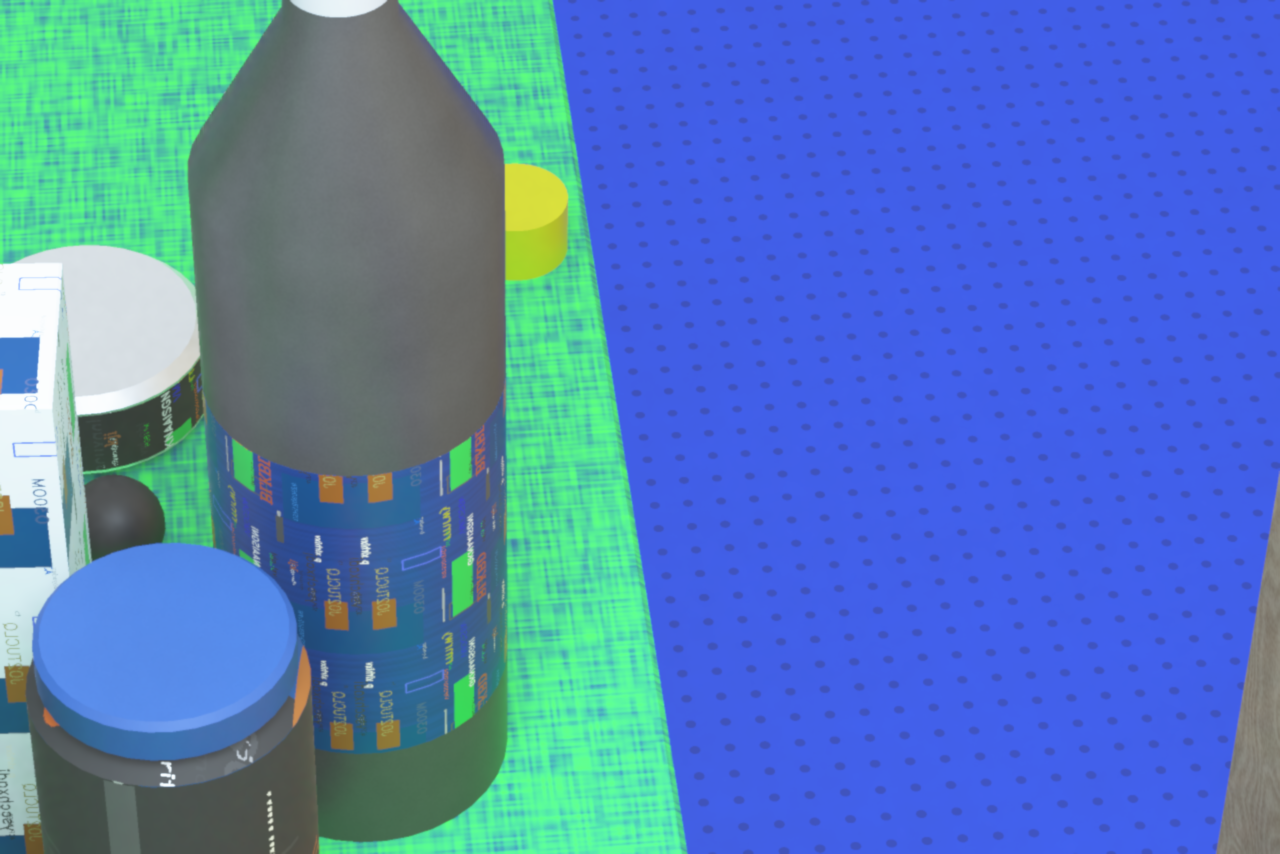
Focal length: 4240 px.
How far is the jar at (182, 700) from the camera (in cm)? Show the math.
True size ≈ 7.7 cm
Edge pixels: (27, 709), (311, 694)
Size in pixels = √((311 − 27)² + (709 − 694)²) = 284 px
Distance from the camera = focal length × true size / size in pixels = 4240 × 7.7 / 284 = 115.0 cm
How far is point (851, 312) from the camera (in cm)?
290.6
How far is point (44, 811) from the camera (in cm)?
117.9
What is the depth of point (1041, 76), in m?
3.102
